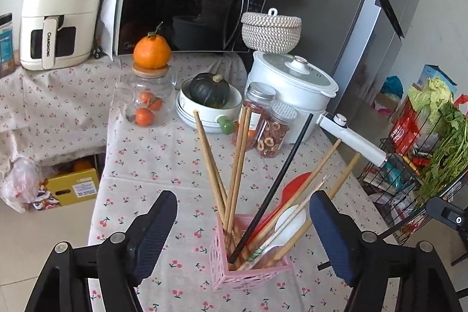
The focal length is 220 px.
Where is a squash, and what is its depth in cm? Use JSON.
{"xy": [209, 89], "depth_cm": 47.7}
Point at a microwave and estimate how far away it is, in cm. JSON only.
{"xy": [197, 2], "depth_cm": 49.1}
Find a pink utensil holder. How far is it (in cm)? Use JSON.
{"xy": [248, 281], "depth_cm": 22.3}
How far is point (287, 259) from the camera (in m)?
0.21
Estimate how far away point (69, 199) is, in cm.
49.9
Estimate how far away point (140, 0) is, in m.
0.38
